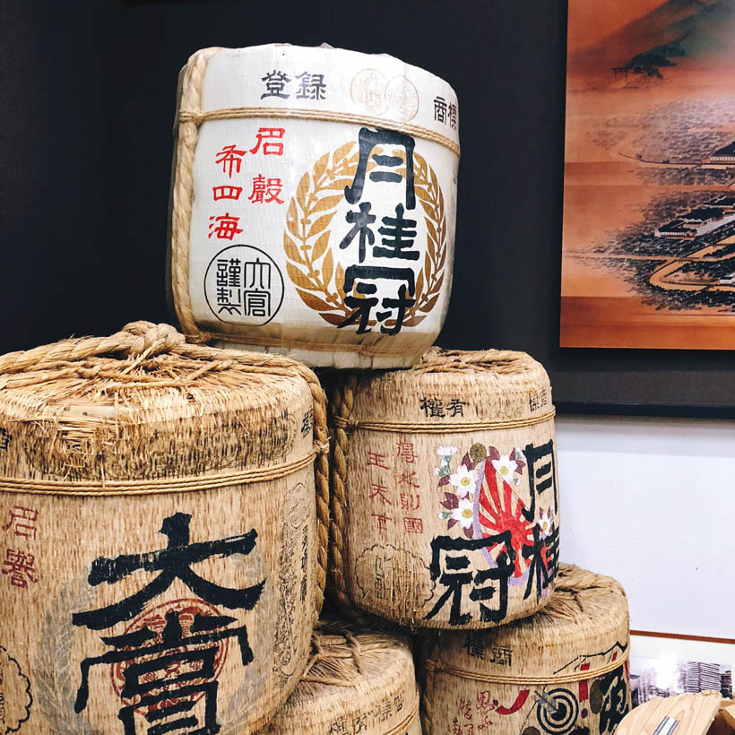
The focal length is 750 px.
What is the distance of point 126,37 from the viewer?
6.72 feet

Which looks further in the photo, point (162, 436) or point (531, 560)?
point (531, 560)

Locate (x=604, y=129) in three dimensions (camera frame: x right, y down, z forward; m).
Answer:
(0.58, -0.58, 1.82)

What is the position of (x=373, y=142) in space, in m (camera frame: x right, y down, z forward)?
(0.01, -0.37, 1.23)

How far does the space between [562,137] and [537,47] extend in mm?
233

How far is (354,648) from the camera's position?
1307 millimetres

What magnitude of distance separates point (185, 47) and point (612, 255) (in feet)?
4.13

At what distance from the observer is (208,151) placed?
1.25m

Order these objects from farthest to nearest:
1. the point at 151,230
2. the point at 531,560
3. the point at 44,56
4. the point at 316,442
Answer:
the point at 151,230, the point at 44,56, the point at 531,560, the point at 316,442

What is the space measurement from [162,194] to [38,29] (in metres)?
0.51

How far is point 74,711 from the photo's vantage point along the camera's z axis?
0.86 meters

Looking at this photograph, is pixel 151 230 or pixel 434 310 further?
pixel 151 230

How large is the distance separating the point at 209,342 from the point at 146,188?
0.94 m

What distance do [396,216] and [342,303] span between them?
6.8 inches

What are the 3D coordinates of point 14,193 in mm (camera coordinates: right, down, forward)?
(-748, -370, 1586)

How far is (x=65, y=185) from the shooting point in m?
1.78

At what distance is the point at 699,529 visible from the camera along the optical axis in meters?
1.89

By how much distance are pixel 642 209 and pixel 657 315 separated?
260 mm

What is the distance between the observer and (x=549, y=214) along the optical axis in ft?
6.21

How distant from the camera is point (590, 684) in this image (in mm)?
1478

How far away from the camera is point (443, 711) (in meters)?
1.52

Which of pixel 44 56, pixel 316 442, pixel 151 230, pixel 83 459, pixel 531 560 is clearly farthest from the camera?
pixel 151 230

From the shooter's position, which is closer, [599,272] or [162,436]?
[162,436]
